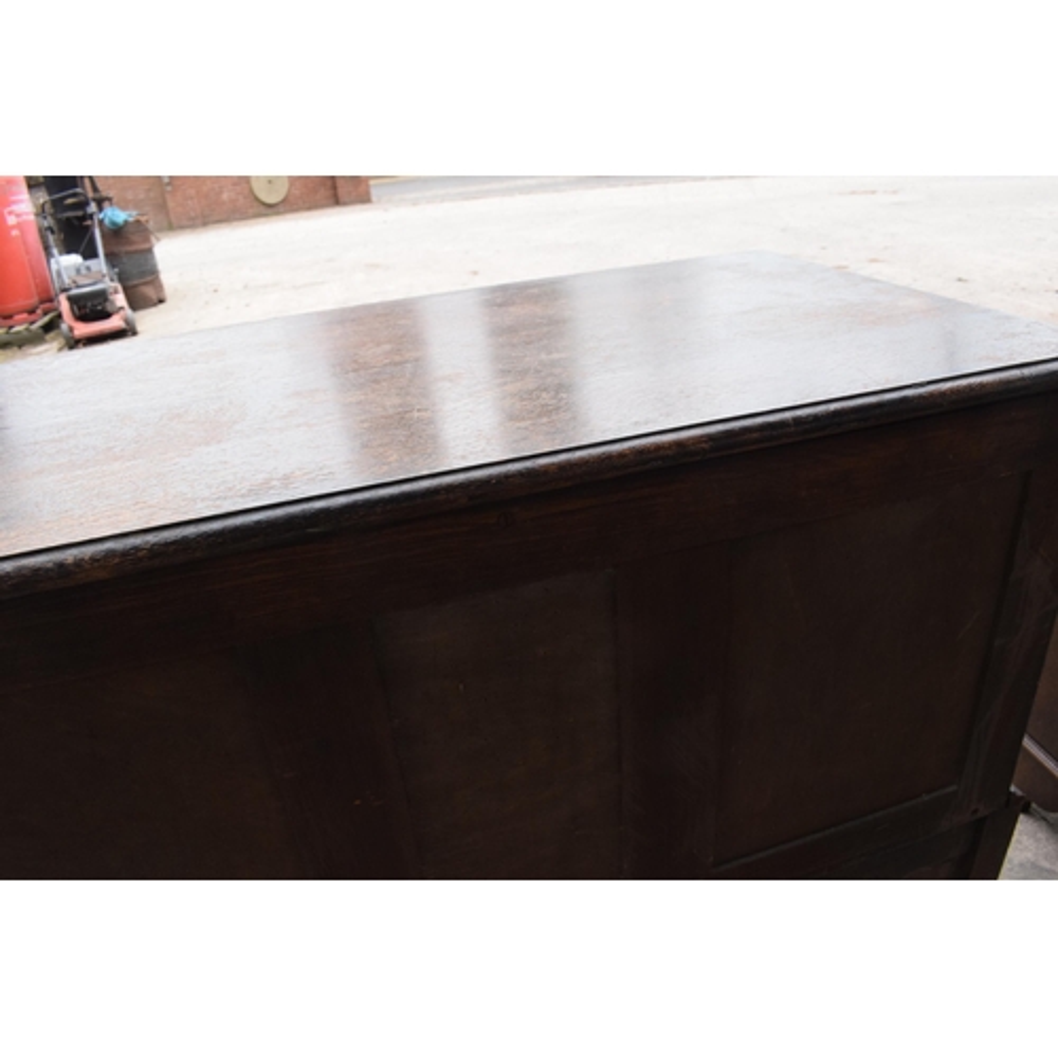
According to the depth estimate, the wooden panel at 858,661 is 1.37 m from the camera.
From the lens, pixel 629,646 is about 1.32 m away.
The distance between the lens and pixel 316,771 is 1.30 m.
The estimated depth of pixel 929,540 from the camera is 1.35 m.
